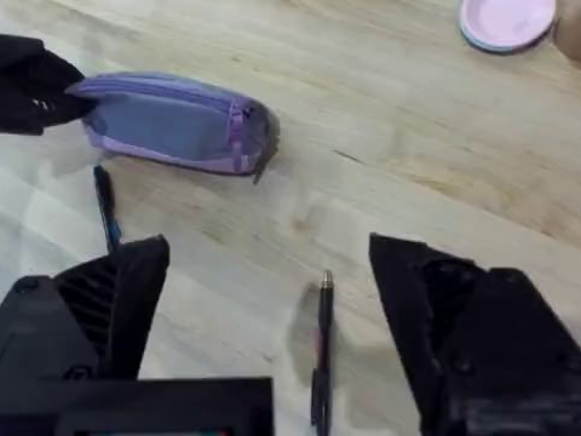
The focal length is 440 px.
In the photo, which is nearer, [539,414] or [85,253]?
[539,414]

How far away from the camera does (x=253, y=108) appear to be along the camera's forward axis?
0.406 meters

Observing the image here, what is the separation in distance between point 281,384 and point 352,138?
0.247 meters

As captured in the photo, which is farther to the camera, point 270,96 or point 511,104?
point 270,96

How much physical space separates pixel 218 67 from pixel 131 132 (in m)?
0.131

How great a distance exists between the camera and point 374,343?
403mm

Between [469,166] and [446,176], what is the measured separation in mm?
22

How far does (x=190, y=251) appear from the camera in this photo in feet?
1.513

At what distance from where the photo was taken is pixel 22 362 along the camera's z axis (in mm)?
109

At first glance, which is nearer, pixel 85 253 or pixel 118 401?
pixel 118 401

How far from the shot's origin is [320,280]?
0.426 meters

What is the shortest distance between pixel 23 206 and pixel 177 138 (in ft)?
0.803

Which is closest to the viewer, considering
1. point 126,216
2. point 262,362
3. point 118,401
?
point 118,401

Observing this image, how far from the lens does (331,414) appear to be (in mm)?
398

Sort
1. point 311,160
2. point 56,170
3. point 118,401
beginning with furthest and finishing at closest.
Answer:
point 56,170, point 311,160, point 118,401

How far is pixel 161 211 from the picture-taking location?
0.479m

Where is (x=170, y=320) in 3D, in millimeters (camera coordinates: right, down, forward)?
(-124, 105, 450)

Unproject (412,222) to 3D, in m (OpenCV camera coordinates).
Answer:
(0.112, 0.004, 0.419)

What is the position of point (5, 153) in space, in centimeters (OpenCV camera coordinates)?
(-36.5, -8.3, 54.5)

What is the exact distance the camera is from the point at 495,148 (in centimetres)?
41.7

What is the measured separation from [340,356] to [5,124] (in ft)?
1.234

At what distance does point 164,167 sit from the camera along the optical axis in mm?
490

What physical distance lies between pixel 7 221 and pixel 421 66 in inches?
19.95
